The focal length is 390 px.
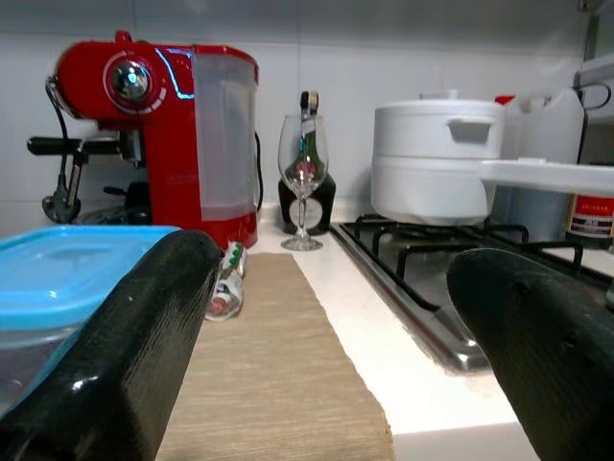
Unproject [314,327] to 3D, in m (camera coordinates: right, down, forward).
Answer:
(0.008, 0.086, 0.326)

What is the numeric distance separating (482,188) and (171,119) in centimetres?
41.7

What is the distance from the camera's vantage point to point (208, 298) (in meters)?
0.096

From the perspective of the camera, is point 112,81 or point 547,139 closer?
point 112,81

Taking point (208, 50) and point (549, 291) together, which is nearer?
point (549, 291)

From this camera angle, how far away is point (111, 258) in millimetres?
257

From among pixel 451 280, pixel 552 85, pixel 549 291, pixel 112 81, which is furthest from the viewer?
pixel 552 85

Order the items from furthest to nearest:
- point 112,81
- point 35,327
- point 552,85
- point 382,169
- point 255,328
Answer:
1. point 552,85
2. point 382,169
3. point 112,81
4. point 255,328
5. point 35,327

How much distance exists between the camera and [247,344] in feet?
0.971

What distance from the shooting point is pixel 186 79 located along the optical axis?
47.1 cm

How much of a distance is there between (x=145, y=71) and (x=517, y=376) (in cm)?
49.6

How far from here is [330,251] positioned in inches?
22.38

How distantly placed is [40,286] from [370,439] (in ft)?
0.631

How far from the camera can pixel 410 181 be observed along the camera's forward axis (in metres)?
0.528

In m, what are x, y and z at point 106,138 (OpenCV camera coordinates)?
(-0.288, -0.126, 0.561)

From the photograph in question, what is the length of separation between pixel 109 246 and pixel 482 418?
27.7 cm

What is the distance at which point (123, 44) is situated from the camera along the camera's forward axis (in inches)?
18.08

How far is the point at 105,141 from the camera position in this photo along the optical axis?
0.551m

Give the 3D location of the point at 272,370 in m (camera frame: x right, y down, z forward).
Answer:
(-0.022, 0.099, 0.263)

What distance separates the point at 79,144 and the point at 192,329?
52.2 cm

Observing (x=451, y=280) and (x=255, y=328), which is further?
(x=255, y=328)

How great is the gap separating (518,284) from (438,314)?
0.265 metres

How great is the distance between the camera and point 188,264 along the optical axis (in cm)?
8.1
